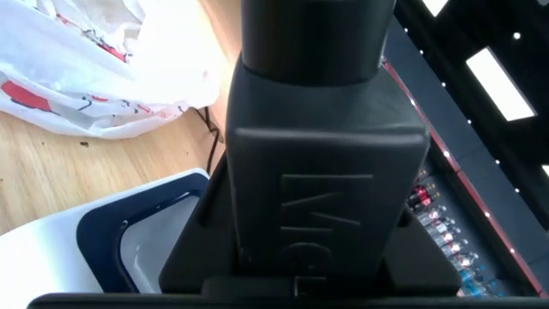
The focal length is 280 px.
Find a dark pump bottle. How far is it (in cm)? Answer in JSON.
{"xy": [327, 132], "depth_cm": 5.0}
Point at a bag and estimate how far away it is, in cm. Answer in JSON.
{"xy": [98, 81], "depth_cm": 18.7}
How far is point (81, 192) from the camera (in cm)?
17.6
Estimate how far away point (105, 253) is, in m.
0.099
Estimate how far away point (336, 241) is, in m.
0.065
